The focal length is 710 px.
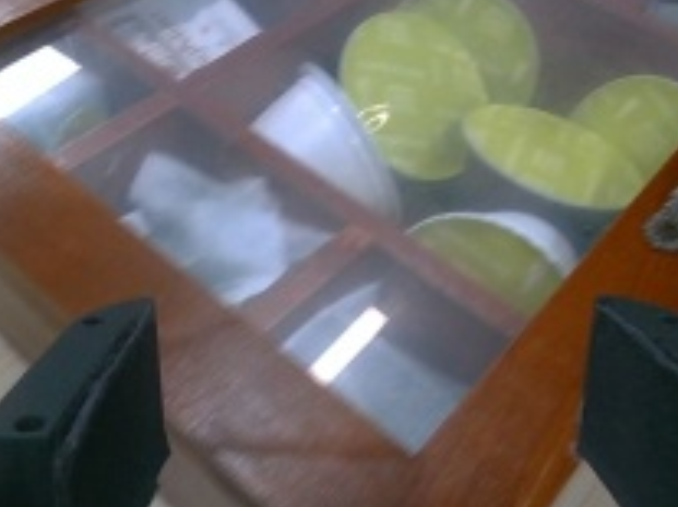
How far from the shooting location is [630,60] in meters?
0.222

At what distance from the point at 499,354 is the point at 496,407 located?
1.5cm

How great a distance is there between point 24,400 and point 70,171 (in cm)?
10.5

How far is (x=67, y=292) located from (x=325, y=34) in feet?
0.387

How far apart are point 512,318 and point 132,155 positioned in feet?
0.319

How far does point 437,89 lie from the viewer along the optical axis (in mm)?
208

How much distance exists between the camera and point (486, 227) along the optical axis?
0.566ft

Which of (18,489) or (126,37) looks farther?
(126,37)

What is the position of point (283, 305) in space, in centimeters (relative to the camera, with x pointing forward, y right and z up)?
(14.8, -1.2, -1.1)

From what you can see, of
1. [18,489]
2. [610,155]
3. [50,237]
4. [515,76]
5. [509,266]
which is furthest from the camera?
[515,76]

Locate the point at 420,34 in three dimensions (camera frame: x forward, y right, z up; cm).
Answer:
(22.3, 2.5, 6.7)

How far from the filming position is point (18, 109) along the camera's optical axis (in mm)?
174

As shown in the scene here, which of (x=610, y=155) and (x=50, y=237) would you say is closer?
(x=50, y=237)

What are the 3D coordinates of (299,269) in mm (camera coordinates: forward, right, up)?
(155, -9, -4)

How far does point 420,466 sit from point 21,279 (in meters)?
0.086

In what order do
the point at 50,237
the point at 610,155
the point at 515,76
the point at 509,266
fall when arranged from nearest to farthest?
the point at 50,237, the point at 509,266, the point at 610,155, the point at 515,76

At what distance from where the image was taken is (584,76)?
8.62 inches

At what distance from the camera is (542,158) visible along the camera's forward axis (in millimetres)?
195

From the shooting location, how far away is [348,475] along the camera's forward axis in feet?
0.398

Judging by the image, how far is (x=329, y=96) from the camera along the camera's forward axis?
0.648 ft

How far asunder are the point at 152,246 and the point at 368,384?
5.2 centimetres

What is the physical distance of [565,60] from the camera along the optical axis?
0.223 meters
